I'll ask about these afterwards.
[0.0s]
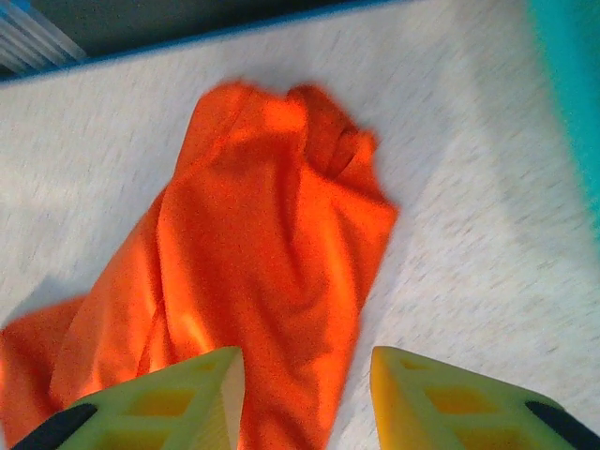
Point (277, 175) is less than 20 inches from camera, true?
yes
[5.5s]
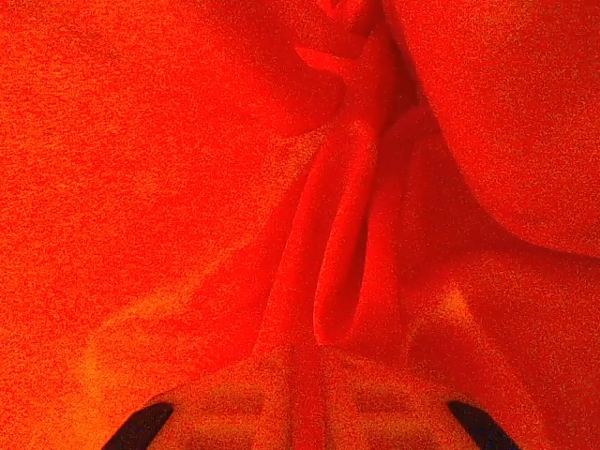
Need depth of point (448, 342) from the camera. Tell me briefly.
Looking through the camera, point (448, 342) is about 4.3 inches away.
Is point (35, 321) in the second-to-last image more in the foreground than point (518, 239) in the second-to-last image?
no
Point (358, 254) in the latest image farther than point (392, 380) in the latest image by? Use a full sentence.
Behind point (392, 380) in the latest image, at a greater camera distance, sits point (358, 254) in the latest image, by 2.0 inches.
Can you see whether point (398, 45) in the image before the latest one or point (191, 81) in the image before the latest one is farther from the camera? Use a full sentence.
Ranking point (398, 45) in the image before the latest one and point (191, 81) in the image before the latest one by depth, the farther comes out as point (191, 81) in the image before the latest one.
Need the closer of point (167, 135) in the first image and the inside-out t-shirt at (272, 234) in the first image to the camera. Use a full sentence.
Depth-wise, of point (167, 135) in the first image and the inside-out t-shirt at (272, 234) in the first image, the nearer is the inside-out t-shirt at (272, 234) in the first image.
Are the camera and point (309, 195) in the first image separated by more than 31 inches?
no
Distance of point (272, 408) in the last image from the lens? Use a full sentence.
Point (272, 408) in the last image lies at roughly 2.5 inches from the camera.
